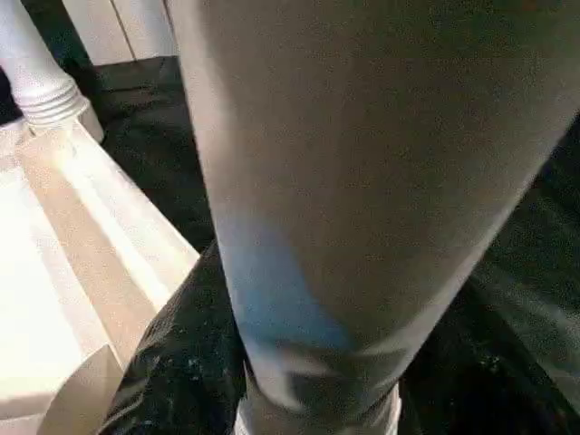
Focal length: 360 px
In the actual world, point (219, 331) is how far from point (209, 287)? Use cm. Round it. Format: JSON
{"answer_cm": 1}
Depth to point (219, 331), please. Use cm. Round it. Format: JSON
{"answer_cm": 7}
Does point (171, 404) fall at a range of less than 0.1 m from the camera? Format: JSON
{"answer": true}
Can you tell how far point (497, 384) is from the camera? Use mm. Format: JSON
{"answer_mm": 62}
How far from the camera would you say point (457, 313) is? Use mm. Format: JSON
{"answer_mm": 72}
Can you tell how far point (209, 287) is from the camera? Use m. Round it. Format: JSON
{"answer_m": 0.08}
